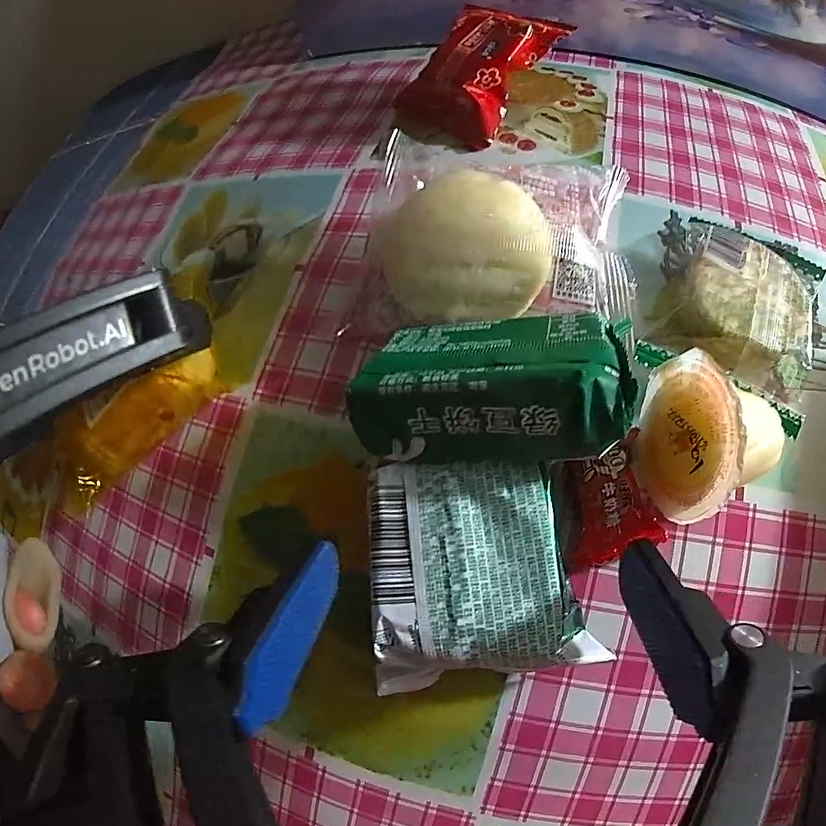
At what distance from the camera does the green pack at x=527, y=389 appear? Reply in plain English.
108 mm.

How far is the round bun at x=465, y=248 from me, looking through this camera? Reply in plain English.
Looks like 138 mm.

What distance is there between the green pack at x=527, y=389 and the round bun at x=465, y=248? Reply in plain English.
I get 58 mm.

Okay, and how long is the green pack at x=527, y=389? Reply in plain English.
It's 74 mm long.

